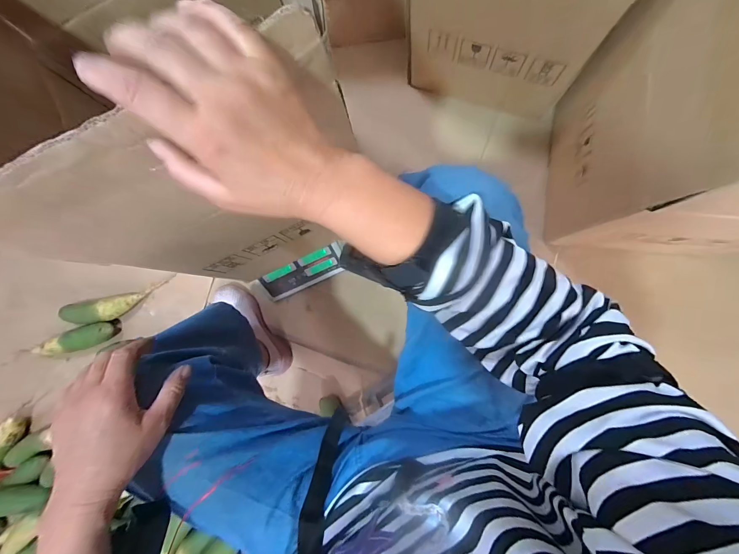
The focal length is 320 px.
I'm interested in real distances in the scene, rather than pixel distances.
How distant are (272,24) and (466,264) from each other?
187 mm

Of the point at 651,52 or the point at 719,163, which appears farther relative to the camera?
the point at 651,52

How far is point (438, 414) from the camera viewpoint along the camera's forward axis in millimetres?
398

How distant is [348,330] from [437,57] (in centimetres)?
60.4

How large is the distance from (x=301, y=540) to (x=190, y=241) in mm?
351

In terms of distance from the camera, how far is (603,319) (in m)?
0.21

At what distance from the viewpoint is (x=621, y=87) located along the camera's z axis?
0.46m

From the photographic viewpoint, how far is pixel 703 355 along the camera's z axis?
647 millimetres

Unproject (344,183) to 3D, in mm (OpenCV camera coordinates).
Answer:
(-16, -60, 205)

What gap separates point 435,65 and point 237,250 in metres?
0.54

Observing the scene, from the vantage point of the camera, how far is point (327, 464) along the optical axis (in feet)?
1.32

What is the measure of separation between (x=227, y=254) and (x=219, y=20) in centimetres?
34.3

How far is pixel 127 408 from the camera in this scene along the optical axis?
277mm

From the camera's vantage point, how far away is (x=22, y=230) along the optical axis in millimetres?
249

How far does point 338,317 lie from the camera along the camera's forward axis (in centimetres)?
76.2

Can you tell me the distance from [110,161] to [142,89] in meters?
0.09

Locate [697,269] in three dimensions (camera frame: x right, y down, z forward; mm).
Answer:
(652, -15, 636)

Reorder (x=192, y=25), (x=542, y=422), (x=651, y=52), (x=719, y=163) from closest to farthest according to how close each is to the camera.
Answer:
(x=192, y=25) < (x=542, y=422) < (x=719, y=163) < (x=651, y=52)

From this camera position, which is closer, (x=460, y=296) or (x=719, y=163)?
(x=460, y=296)

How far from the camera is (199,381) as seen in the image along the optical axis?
348 mm

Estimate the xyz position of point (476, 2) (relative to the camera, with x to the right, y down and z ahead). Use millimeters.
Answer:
(167, -430, 502)

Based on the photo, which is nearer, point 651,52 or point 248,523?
point 248,523

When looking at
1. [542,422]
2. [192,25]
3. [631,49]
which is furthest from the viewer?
[631,49]
